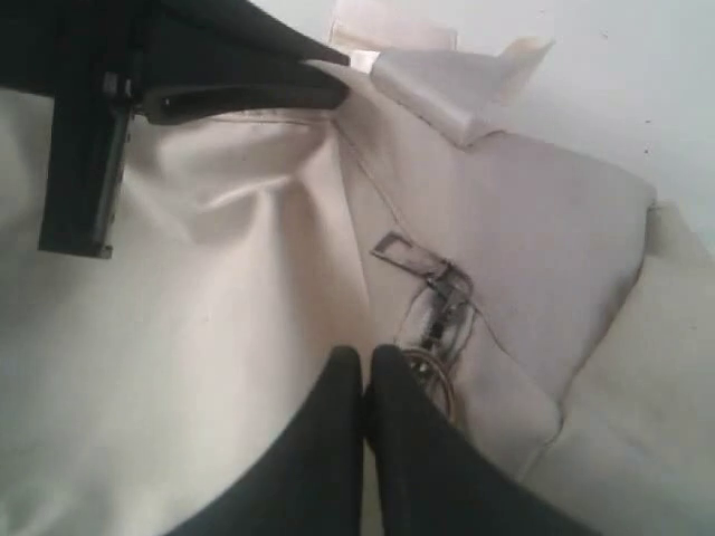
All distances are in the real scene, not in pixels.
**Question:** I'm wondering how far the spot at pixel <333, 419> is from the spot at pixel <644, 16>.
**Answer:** 17.0 in

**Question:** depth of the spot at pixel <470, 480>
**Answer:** 2.7 in

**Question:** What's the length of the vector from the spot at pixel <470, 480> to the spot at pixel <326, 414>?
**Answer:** 1.1 in

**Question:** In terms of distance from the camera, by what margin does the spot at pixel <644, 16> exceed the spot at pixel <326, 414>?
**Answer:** 12.5 in

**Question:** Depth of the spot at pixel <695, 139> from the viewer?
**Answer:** 14.5 in

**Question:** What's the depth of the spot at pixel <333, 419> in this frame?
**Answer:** 3.4 in

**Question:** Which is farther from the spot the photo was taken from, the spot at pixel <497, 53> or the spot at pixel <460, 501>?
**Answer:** the spot at pixel <497, 53>

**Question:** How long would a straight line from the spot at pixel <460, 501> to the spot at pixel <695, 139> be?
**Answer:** 15.1 in

